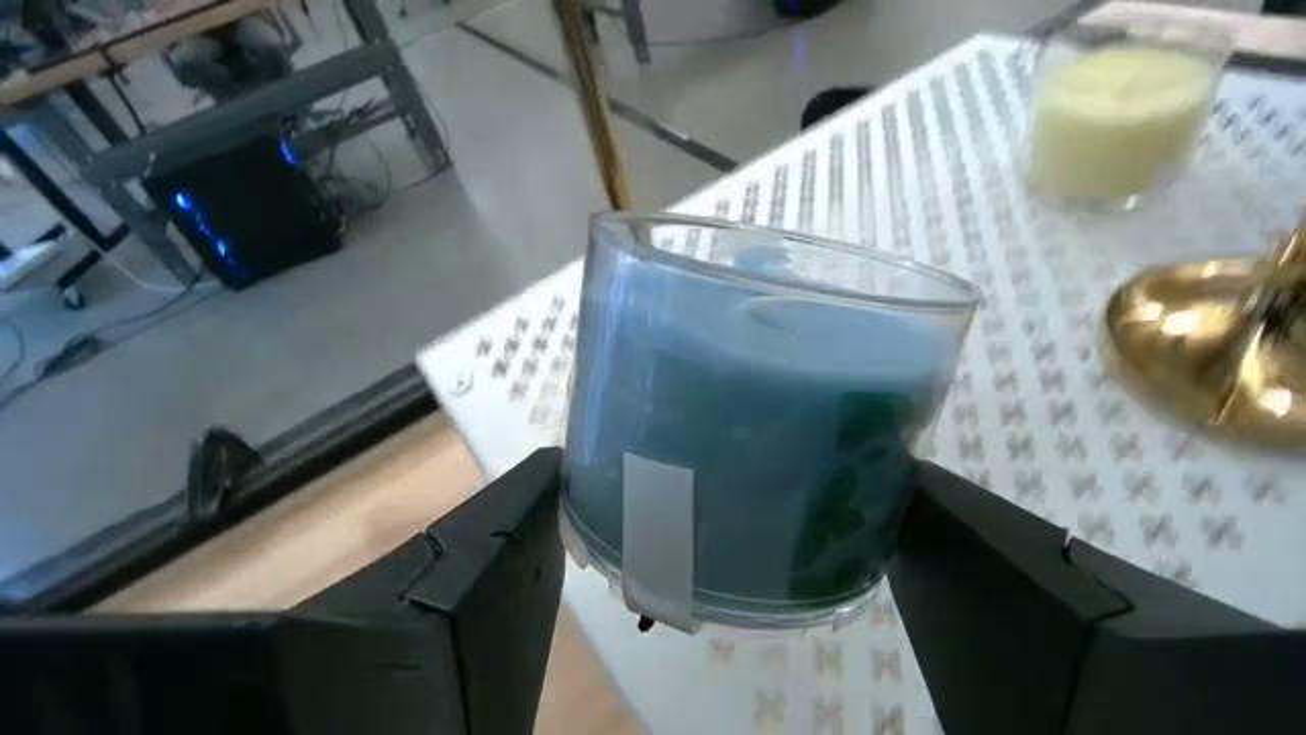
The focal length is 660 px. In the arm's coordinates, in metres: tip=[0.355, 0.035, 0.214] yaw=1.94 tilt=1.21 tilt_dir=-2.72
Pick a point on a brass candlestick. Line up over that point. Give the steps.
Brass candlestick: at (1204, 317)
Going straight down, the gripper lands at: (740, 643)
Gap right in the picture ≈ 0.124 m
Gap up in the picture ≈ 0.062 m
Picture right, in the arm's axes = (cos(yaw), sin(yaw)) = (cos(1.94), sin(1.94)) = (-0.361, 0.933)
Picture up, in the arm's axes = (-sin(yaw), cos(yaw)) = (-0.933, -0.361)
Move = gap right * picture right + gap up * picture up = 0.124 * (-0.361, 0.933) + 0.062 * (-0.933, -0.361) = (-0.103, 0.093) m
Goal = tip + move = (0.355, 0.035) + (-0.103, 0.093) = (0.252, 0.128) m
Length of the move = sqrt((-0.103)^2 + 0.093^2) = 0.139 m
Lined up already (within 0.02 m)? 0.139 >= 0.02, so no
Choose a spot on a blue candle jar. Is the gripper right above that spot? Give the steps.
Blue candle jar: at (768, 348)
Going straight down, the gripper lands at: (740, 643)
Gap right in the picture ≈ 0.007 m
Gap up in the picture ≈ -0.019 m (as if seen from straight overhead; perspective puts the point's pixel above the landing spot)
Picture right, in the arm's axes = (cos(yaw), sin(yaw)) = (cos(1.94), sin(1.94)) = (-0.361, 0.933)
Picture up, in the arm's axes = (-sin(yaw), cos(yaw)) = (-0.933, -0.361)
Move = gap right * picture right + gap up * picture up = 0.007 * (-0.361, 0.933) + (-0.019) * (-0.933, -0.361) = (0.015, 0.013) m
Goal = tip + move = (0.355, 0.035) + (0.015, 0.013) = (0.370, 0.048) m
Length of the move = sqrt(0.015^2 + 0.013^2) = 0.01985 m
Lined up (within 0.02 m)? 0.01985 < 0.02, so yes
